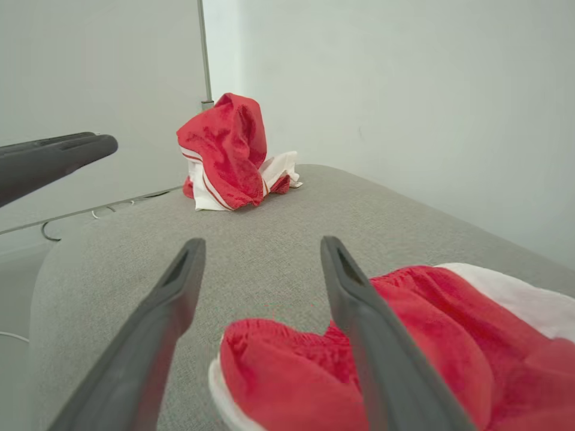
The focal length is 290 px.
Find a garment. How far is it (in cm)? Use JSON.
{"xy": [231, 180], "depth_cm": 38.4}
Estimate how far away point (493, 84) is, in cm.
45.2
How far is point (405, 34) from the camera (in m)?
0.542
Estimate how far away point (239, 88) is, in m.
1.083
